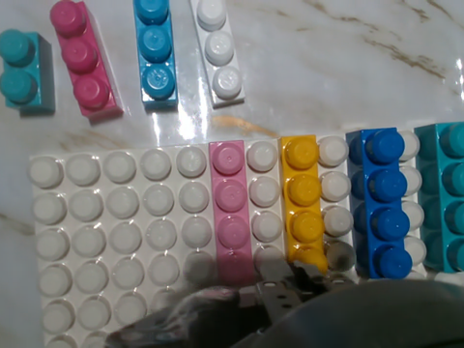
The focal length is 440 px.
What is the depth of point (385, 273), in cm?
36.0
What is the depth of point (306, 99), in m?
0.428
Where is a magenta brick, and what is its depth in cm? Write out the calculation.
Pixel: (232, 232)
Edges: (214, 215), (248, 212)
Span in pixels = √((248 − 214)² + (215 − 212)²) = 34 px
Real span ≈ 3.0 cm
Depth = focal length × real span ÷ span in pixels = 440 × 3.0 ÷ 34 = 38.8 cm
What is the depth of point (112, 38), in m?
0.417
